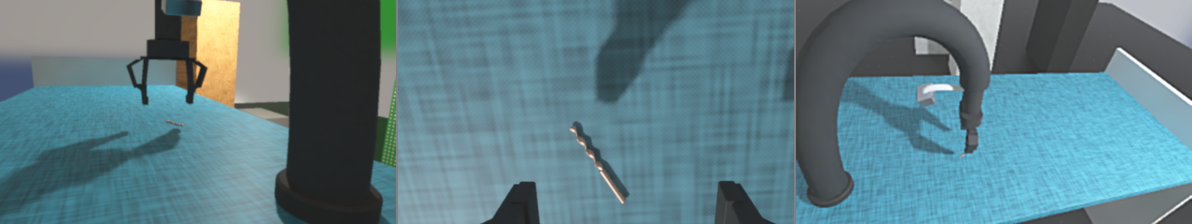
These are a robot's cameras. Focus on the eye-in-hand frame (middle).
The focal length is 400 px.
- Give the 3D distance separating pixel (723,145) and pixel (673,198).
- 0.042 m
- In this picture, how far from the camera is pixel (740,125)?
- 0.208 m
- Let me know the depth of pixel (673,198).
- 0.226 m
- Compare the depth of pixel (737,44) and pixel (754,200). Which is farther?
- Pixel (754,200)
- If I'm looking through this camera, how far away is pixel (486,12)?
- 0.196 m
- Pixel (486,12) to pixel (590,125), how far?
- 0.074 m
